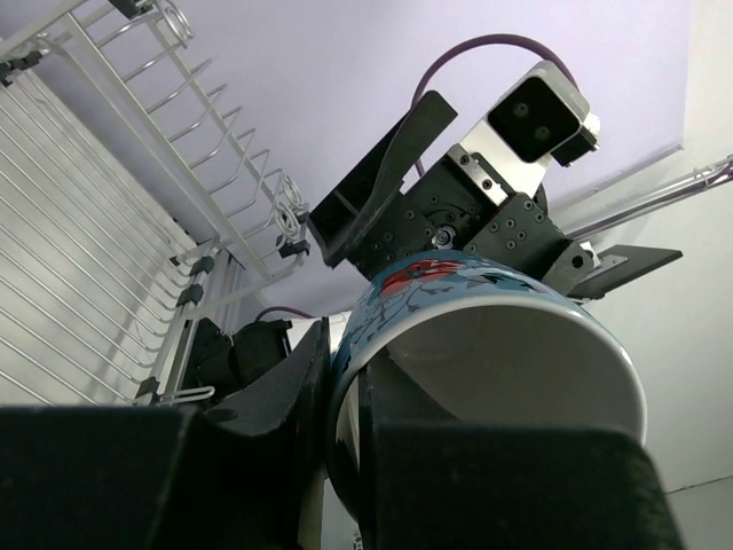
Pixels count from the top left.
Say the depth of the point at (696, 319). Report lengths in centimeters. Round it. About 129 centimeters from the camera.
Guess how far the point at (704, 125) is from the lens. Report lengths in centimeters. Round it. The point at (704, 125) sits about 84 centimeters away.
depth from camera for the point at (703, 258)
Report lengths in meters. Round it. 1.12 meters or so.
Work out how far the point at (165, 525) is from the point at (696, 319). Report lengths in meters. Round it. approx 1.60 meters
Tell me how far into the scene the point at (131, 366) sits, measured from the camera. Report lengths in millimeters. About 533 millimeters from the camera.
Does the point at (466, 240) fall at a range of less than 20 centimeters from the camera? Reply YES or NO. NO
